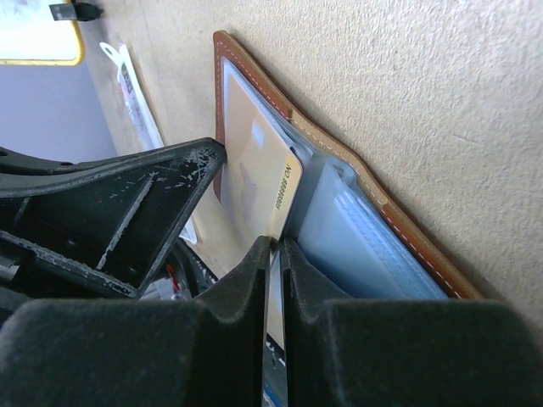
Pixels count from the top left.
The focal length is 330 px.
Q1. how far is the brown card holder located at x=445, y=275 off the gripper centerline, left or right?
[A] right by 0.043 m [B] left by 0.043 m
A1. A

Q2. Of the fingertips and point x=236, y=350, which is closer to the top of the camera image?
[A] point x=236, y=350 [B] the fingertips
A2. B

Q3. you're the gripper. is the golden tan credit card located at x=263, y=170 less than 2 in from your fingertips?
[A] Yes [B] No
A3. A

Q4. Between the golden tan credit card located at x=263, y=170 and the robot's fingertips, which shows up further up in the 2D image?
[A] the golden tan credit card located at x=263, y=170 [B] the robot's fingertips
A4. A

